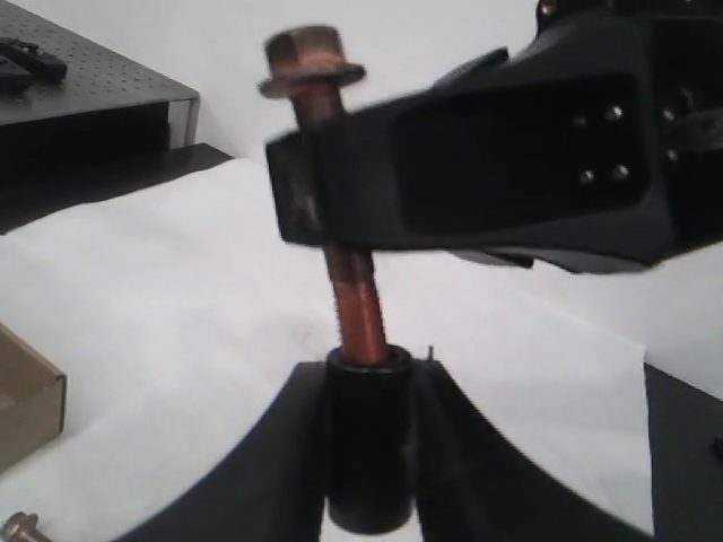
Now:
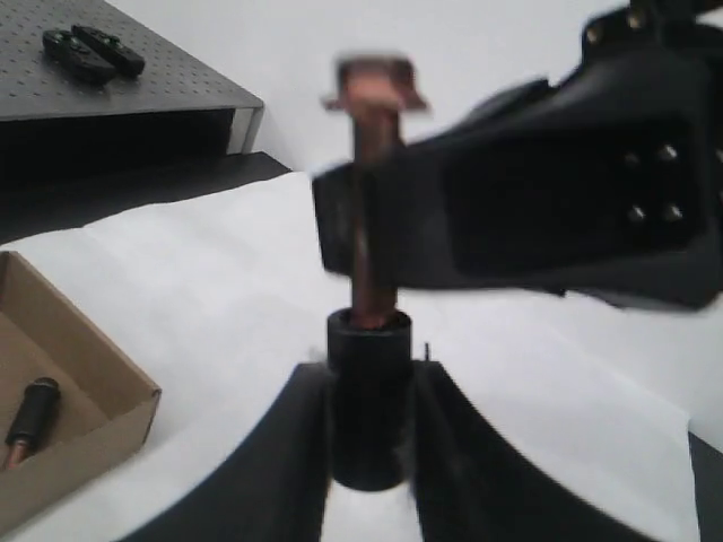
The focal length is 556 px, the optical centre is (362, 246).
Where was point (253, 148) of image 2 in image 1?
[195, 140]
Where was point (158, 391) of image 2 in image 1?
[62, 376]
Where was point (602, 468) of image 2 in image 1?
[550, 407]
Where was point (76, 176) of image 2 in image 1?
[3, 186]
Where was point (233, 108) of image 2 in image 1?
[166, 102]
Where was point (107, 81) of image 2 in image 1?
[26, 89]
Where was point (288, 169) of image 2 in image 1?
[230, 157]
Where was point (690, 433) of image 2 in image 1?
[646, 363]
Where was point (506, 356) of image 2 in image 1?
[455, 312]
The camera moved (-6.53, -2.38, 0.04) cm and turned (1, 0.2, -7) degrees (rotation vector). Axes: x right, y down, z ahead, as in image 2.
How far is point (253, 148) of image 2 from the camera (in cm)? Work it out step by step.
Same point in image 1: (195, 140)
Lens distortion: small
Without the rotation = (195, 140) rotated by (-1, -0.2, 7) degrees = (207, 130)
Parallax in x = 207 - 253 = -46 px
Pixels from centre = 207 - 362 = -155 px
Depth = (focal length * move right - pixels from centre * move ahead) / parallax = (556 * (-6.53) - (-155) * 0.04) / (-46) = (-3630.68 - (-6.2)) / (-46) = -3624.48 / (-46) = 78.8 cm
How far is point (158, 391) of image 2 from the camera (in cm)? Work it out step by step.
Same point in image 1: (62, 376)
Lens distortion: small
Without the rotation = (62, 376) rotated by (-1, -0.2, 7) degrees = (44, 349)
Parallax in x = 44 - 158 = -114 px
Pixels from centre = 44 - 362 = -318 px
Depth = (focal length * move right - pixels from centre * move ahead) / parallax = (556 * (-6.53) - (-318) * 0.04) / (-114) = (-3630.68 - (-12.72)) / (-114) = -3617.96 / (-114) = 31.7 cm
